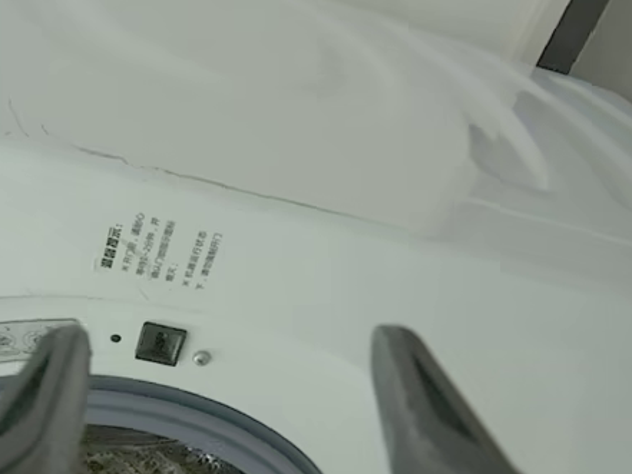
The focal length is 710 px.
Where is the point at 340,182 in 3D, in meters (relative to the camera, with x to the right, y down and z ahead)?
(0.010, -0.025, 0.329)

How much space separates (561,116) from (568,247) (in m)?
0.329

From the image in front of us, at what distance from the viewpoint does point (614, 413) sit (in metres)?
0.386

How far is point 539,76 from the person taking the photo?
80.5 centimetres

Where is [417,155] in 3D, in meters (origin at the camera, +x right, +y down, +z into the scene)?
(0.055, -0.045, 0.410)

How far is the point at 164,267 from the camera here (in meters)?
0.297

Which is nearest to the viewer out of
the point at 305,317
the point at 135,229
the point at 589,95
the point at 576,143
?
the point at 135,229

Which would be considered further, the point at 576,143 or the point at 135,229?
the point at 576,143

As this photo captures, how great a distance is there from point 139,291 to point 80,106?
84 mm

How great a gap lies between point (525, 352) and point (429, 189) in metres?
0.092

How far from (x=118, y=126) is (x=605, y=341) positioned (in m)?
0.250

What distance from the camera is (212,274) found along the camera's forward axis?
0.302m

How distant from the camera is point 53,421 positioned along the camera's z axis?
0.087 m

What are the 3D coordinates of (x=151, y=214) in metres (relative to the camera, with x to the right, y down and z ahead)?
(-0.067, -0.010, 0.283)

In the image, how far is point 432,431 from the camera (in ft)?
0.297

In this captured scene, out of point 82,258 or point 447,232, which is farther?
point 447,232

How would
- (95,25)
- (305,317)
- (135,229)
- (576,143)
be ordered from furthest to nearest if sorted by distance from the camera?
1. (576,143)
2. (95,25)
3. (305,317)
4. (135,229)

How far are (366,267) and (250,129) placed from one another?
3.62 inches

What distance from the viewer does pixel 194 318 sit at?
33.5 cm

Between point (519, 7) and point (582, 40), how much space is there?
0.092 meters

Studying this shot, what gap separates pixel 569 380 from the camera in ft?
1.206

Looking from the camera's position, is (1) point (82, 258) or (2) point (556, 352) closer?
(1) point (82, 258)

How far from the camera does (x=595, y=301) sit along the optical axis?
34.4cm
